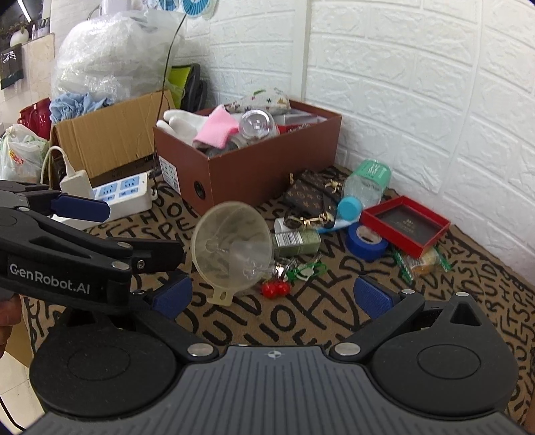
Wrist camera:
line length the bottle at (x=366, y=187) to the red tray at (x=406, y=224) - 8.6 cm
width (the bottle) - 6.0 cm
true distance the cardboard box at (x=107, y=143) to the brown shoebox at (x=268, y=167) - 42.8 cm
